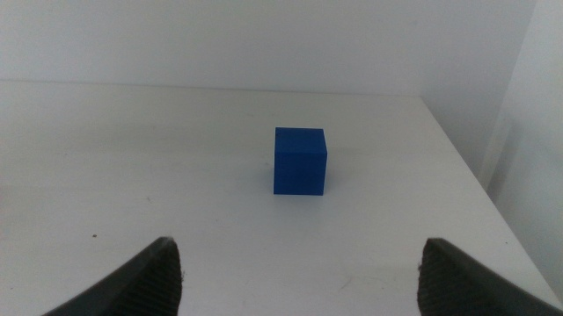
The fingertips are 14.9 cm off the table.
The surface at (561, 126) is 2.7 cm above the table.
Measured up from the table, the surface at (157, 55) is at 5.0 cm.
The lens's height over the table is 23.8 cm.
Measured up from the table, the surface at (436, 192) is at 0.0 cm.
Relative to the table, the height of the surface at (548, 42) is 10.9 cm.
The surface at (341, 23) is 11.0 cm above the table.
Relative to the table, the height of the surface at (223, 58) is 5.0 cm.
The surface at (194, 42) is 7.2 cm above the table.
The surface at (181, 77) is 1.6 cm above the table.
